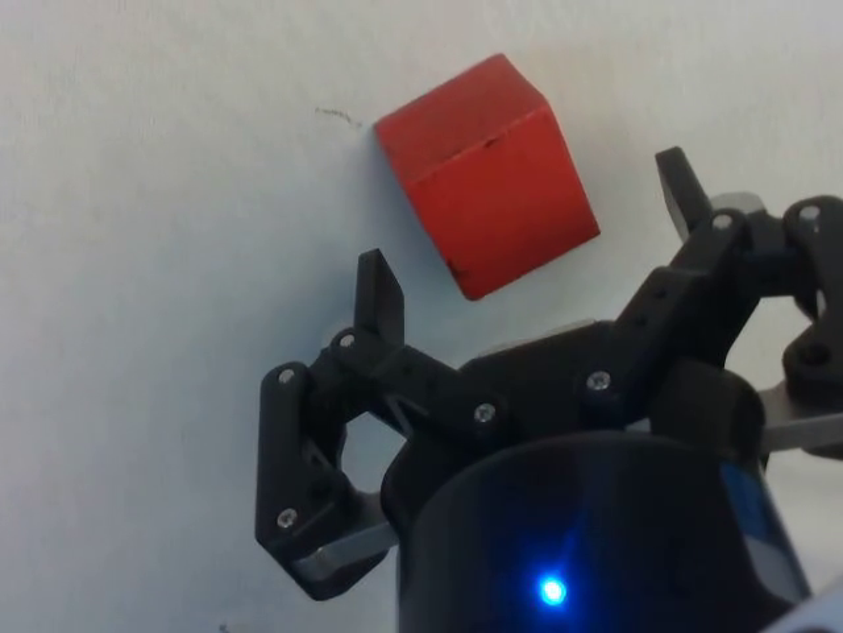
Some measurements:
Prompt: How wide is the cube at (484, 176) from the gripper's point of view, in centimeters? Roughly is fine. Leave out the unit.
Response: 5

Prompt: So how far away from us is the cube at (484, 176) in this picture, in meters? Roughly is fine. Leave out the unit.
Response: 0.23

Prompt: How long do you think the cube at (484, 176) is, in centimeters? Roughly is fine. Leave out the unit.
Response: 7

